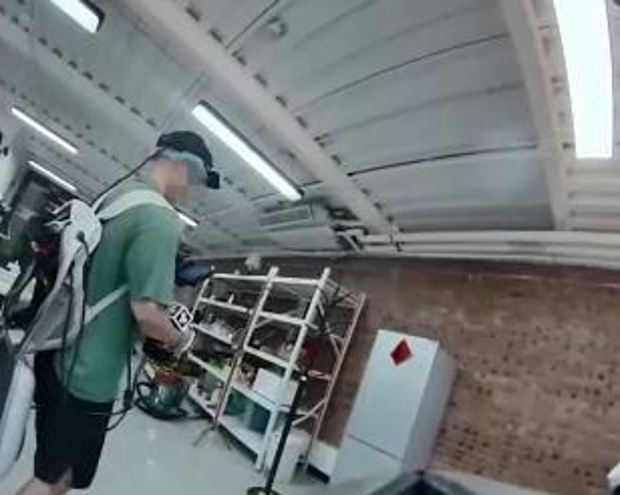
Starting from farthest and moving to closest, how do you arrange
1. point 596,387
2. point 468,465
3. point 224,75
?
point 224,75
point 468,465
point 596,387

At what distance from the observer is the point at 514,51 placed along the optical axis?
1278 mm

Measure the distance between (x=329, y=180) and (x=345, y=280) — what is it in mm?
1271

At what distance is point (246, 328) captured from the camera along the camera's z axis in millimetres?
3330

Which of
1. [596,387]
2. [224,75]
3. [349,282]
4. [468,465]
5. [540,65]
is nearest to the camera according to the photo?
[540,65]

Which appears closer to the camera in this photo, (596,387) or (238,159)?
(596,387)

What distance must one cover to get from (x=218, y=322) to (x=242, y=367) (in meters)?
1.054

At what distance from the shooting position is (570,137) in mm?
1427

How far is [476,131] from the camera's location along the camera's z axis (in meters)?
1.836

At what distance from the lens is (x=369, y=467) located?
64.11 inches

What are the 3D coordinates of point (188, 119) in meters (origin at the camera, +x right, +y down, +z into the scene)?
(-1.293, -1.333, 3.279)

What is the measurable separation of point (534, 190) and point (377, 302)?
6.100ft

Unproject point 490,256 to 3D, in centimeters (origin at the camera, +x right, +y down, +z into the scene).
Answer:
(148.7, 2.2, 226.0)

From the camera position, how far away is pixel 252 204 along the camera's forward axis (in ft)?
14.467

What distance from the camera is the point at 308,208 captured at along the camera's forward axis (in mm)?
3490

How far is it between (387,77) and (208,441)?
3.364 meters

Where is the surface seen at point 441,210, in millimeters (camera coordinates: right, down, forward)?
(1220, -397, 2743)

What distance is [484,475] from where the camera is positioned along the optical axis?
1488 mm

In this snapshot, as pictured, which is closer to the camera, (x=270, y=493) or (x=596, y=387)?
(x=596, y=387)

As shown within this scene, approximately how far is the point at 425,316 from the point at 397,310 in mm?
335

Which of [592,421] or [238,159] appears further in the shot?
[238,159]

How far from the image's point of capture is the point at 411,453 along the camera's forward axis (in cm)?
160.0

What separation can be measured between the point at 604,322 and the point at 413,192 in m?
1.983
